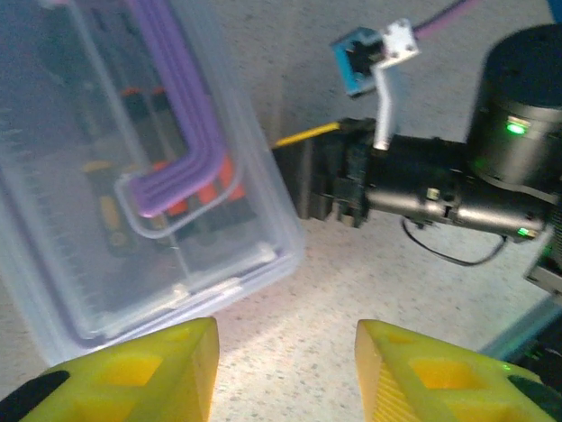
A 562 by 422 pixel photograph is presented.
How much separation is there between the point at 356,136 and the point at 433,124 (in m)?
0.195

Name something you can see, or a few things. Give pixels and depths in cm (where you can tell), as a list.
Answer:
- purple handle (203, 148): 18.5 cm
- lid (129, 200)

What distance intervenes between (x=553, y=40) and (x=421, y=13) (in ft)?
0.879

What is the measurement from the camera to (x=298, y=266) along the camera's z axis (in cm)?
32.9

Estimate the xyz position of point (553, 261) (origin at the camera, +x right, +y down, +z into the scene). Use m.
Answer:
(0.145, 0.027, 0.185)

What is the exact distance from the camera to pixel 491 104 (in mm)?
158

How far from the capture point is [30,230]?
18.0 cm

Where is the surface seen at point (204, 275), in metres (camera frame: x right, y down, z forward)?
(-0.045, 0.038, 0.209)

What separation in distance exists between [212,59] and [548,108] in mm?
164

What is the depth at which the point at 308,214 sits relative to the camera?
0.254 m

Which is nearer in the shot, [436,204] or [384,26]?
[436,204]

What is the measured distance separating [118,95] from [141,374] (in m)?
0.179

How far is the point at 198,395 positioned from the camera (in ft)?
0.251

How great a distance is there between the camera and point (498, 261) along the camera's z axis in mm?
405

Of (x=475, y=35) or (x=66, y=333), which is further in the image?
(x=475, y=35)

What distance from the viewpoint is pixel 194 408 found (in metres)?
0.074

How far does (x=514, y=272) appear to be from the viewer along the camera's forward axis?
41.2cm

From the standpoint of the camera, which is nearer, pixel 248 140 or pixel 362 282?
pixel 248 140
